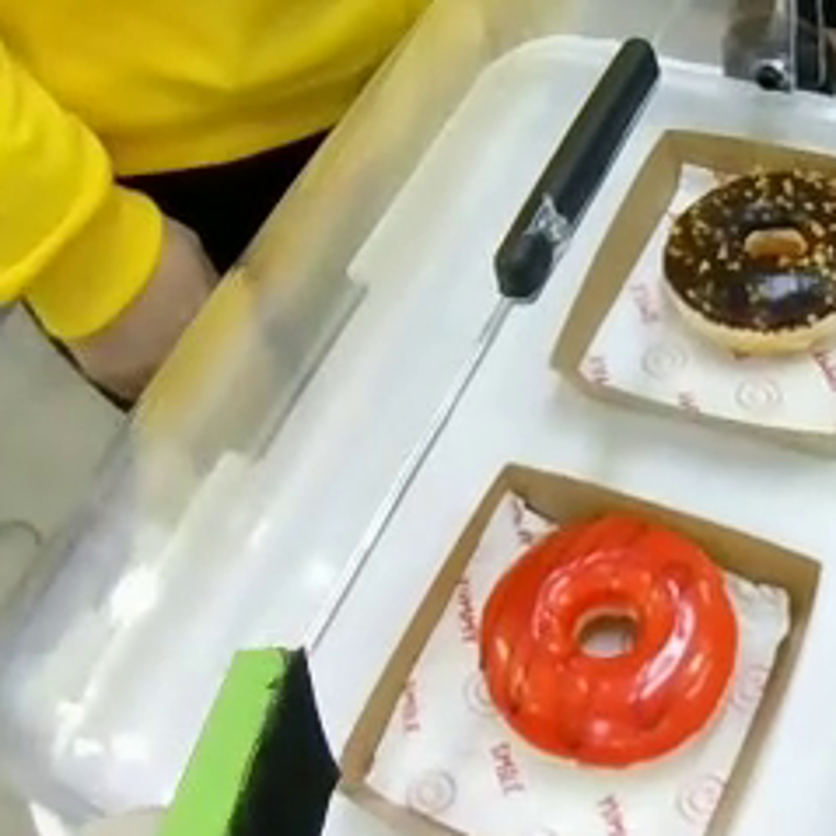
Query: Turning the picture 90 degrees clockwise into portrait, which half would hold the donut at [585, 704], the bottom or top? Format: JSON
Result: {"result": "bottom"}
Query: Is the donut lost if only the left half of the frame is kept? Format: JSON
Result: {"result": "yes"}
